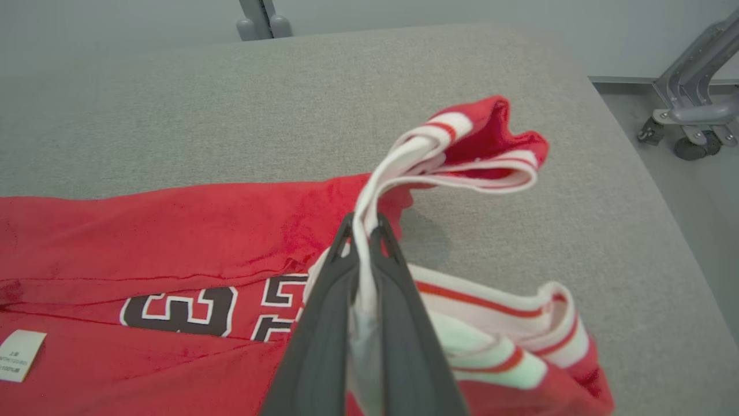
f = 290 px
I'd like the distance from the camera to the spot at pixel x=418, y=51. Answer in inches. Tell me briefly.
Roughly 12.5 inches from the viewpoint.
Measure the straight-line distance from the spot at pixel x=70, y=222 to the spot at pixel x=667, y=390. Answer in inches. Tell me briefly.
I get 17.2 inches.
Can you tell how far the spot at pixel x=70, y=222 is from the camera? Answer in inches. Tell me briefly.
Its depth is about 8.2 inches.
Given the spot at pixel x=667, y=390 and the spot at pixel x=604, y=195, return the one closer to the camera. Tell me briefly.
The spot at pixel x=667, y=390 is closer.
